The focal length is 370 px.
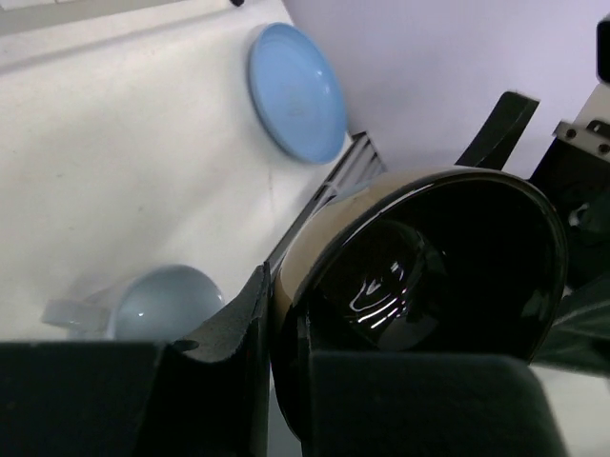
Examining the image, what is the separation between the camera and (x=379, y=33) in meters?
0.58

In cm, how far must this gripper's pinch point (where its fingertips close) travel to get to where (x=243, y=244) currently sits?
28.3

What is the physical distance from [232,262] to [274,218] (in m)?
0.09

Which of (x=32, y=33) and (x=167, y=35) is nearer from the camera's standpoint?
(x=32, y=33)

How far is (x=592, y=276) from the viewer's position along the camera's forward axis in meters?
0.21

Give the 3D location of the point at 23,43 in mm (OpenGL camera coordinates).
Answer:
(-214, 144, -282)

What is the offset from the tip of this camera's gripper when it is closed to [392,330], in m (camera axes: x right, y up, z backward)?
(0.046, -0.028, -0.020)

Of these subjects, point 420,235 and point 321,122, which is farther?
point 321,122

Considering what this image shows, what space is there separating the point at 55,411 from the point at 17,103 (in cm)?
32.7

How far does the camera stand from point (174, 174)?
0.37 m

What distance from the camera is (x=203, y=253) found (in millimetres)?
381

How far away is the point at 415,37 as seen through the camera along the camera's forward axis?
56.5cm

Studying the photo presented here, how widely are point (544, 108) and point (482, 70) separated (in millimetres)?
108

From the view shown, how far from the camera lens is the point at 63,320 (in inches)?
8.09

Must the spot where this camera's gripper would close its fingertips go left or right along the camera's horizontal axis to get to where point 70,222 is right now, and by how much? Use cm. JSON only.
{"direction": "left", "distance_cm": 17.6}

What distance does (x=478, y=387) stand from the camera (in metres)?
0.03

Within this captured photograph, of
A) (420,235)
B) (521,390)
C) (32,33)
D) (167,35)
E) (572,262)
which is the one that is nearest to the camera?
(521,390)

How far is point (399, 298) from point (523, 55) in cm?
52.6

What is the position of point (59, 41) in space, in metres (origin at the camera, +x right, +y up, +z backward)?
(-0.200, 0.155, -0.302)

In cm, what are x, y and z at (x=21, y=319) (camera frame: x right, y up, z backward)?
(-19.5, -6.1, -25.5)

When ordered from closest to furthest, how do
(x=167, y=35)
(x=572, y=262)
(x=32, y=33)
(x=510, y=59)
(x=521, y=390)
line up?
(x=521, y=390) < (x=572, y=262) < (x=32, y=33) < (x=167, y=35) < (x=510, y=59)

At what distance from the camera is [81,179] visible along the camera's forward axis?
0.30 meters

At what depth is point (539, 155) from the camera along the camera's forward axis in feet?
1.96

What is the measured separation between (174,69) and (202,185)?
0.12 m

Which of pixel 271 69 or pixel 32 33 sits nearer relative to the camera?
pixel 32 33

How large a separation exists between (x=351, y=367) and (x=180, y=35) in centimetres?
44.9

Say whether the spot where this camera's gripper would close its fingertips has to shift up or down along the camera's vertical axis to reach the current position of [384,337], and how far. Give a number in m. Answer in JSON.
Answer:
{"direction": "down", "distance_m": 0.031}
